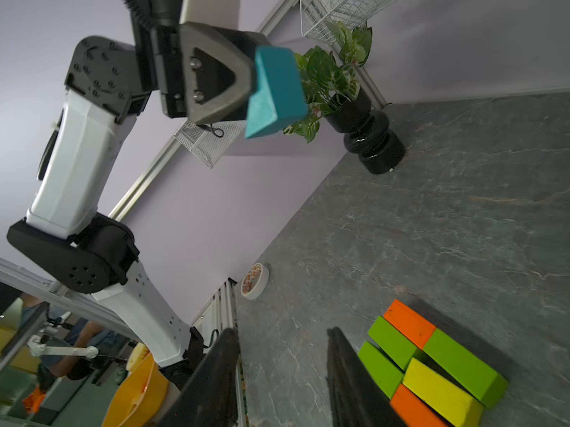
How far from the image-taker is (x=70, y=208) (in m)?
0.27

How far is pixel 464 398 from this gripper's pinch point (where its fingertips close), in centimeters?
24.4

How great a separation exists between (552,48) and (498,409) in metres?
0.43

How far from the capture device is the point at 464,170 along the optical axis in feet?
1.31

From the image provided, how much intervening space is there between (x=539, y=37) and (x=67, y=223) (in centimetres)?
65.6

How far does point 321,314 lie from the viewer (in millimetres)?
451

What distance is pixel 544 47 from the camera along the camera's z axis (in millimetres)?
340

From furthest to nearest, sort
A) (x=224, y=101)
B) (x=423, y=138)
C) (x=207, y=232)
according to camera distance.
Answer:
(x=207, y=232) > (x=423, y=138) > (x=224, y=101)

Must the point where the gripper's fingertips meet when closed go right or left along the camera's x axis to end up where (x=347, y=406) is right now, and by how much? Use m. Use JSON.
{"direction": "right", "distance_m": 0.020}

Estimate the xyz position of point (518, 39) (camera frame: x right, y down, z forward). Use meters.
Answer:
(0.343, -0.240, 0.356)

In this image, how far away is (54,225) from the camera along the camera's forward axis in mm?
270

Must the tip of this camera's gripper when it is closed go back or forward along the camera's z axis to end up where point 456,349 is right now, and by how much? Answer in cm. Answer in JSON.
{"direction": "forward", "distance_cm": 16.0}

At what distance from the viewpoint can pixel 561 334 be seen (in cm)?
23.2

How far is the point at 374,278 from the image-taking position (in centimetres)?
41.1

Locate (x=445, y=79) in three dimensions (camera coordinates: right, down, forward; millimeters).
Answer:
(333, -262, 504)

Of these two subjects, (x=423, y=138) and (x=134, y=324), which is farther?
(x=423, y=138)

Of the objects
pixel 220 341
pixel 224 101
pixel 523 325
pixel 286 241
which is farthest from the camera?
pixel 286 241

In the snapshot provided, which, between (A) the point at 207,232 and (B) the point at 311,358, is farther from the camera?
(A) the point at 207,232

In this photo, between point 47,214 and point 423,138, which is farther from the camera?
point 423,138

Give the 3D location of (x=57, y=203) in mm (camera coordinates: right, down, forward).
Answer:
(-255, -11, 259)

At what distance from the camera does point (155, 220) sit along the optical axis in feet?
2.31

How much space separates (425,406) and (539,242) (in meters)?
0.21

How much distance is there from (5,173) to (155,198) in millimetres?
333

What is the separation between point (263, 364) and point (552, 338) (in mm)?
425

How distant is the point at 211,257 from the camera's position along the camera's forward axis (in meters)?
0.78

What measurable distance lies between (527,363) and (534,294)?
0.219 feet

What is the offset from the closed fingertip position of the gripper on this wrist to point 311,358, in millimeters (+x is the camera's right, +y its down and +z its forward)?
(47, 181, 319)
